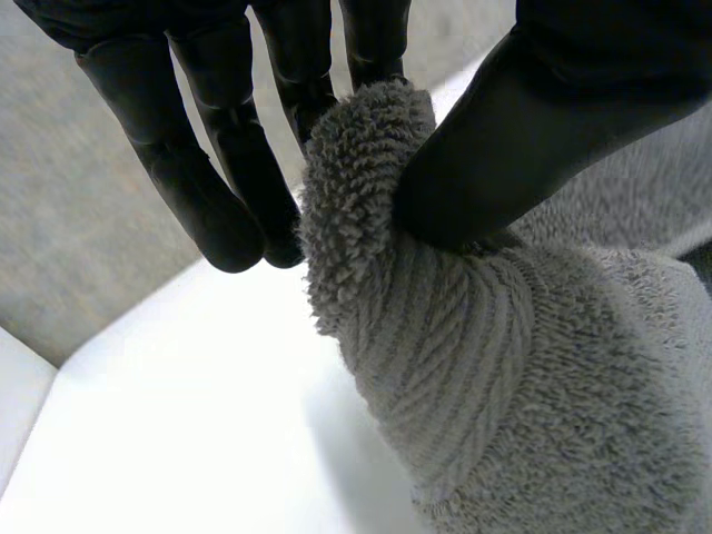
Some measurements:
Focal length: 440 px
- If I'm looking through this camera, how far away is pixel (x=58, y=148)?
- 55 centimeters.
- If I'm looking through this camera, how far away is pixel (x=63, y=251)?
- 59 centimeters.
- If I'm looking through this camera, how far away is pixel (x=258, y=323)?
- 43 centimeters.
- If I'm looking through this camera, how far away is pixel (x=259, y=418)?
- 32 centimeters.
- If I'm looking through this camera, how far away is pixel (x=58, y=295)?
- 61 centimeters.
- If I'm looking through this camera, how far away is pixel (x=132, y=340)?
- 55 centimeters.
